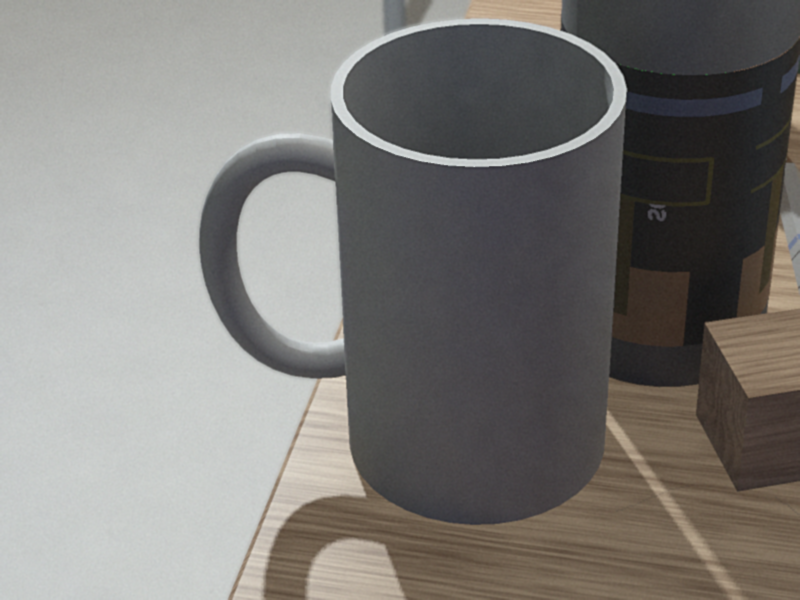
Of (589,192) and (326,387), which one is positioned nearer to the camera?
(589,192)

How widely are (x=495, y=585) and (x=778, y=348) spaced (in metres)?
0.099

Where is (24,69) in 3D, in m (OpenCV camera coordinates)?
(-0.472, -0.290, 2.210)

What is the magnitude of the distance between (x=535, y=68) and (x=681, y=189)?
51 mm

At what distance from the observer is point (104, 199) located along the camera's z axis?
1.965m

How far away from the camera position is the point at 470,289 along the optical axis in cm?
41.6

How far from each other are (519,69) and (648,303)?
0.079 meters

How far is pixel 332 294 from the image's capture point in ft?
5.942

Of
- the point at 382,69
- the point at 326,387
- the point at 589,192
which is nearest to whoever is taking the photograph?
the point at 589,192

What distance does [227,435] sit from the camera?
1.637 meters

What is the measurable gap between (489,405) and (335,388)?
0.269 feet

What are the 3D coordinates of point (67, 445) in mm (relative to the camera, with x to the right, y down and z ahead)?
(-308, 135, 1631)

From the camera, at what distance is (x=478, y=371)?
43.1 centimetres

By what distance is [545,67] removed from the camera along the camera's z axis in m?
0.451

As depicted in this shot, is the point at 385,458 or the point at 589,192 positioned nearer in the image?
the point at 589,192

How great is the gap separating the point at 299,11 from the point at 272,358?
189.1 cm

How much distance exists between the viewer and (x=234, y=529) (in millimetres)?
1536

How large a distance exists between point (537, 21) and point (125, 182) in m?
1.356

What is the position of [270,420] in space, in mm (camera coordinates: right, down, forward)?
(-122, 113, 1653)

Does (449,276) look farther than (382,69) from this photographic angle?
No

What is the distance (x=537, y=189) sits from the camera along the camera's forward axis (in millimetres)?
402

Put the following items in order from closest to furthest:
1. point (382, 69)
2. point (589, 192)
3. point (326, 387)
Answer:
point (589, 192), point (382, 69), point (326, 387)

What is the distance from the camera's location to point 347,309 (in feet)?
1.474
